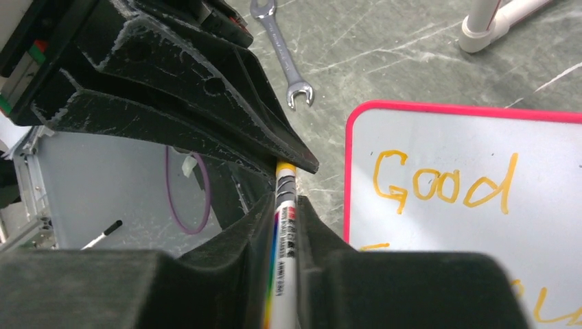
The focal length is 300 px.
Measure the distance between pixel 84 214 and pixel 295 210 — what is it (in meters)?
0.646

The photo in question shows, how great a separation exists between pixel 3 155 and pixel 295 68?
2.444ft

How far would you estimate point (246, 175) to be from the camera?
1.550ft

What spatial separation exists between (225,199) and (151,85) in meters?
0.386

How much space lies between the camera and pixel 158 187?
53.4 centimetres

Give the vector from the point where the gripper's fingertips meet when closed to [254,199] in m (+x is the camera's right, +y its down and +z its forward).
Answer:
(-0.059, 0.037, 0.312)

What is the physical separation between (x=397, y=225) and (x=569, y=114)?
0.150m

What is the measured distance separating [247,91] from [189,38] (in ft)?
0.144

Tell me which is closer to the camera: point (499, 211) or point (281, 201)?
point (281, 201)

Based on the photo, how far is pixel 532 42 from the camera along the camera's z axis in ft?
1.162

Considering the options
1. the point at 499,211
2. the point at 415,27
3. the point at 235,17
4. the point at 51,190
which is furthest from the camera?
the point at 51,190

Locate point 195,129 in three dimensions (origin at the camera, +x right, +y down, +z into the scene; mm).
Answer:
(-44, -15, 132)

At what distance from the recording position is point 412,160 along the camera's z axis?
24.4 centimetres

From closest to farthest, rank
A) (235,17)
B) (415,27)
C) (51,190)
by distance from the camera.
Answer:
(235,17), (415,27), (51,190)

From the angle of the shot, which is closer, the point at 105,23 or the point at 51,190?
the point at 105,23

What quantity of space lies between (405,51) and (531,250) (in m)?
0.286

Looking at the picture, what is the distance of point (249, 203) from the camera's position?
46.1cm

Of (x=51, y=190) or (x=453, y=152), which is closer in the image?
(x=453, y=152)

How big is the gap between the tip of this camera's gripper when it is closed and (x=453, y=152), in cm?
15.0

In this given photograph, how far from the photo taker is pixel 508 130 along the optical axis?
0.205 metres

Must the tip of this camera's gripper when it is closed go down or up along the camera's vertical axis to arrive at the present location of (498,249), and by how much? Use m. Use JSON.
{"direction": "down", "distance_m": 0.053}

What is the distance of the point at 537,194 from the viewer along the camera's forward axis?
0.214m

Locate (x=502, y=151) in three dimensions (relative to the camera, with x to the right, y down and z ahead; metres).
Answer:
(0.148, -0.008, 0.212)

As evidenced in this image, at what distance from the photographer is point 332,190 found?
1.381ft

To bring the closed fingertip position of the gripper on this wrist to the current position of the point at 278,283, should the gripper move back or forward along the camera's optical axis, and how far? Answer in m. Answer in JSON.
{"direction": "back", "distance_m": 0.060}

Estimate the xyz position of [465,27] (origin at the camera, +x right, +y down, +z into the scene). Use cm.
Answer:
(19.3, -15.5, 33.7)

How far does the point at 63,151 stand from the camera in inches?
25.70
